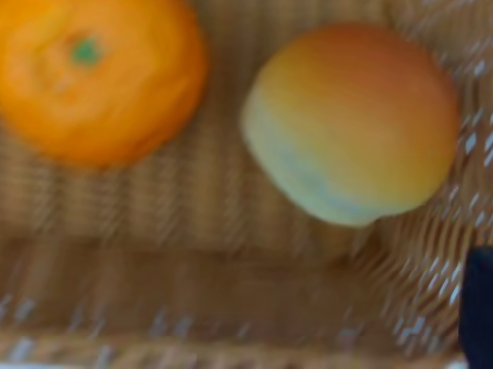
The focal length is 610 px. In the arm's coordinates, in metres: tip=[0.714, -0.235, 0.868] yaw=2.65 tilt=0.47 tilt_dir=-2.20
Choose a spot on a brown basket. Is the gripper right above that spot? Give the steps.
Brown basket: pixel (174, 261)
Going straight down, the gripper lands at: (185, 230)
Error right in the picture ~ -0.005 m
Error up in the picture ~ -0.010 m
Picture right, in the arm's axes = (cos(yaw), sin(yaw)) = (cos(2.65), sin(2.65)) = (-0.882, 0.472)
Picture up, in the arm's axes = (-sin(yaw), cos(yaw)) = (-0.472, -0.882)
Move = error right * picture right + error up * picture up = -0.005 * (-0.882, 0.472) + (-0.010) * (-0.472, -0.882) = (0.009, 0.006) m
Goal = tip + move = (0.714, -0.235) + (0.009, 0.006) = (0.723, -0.229) m
Length of the move = sqrt(0.009**2 + 0.006**2) = 0.011 m
Lined up (within 0.02 m)? 0.011 < 0.02, so yes
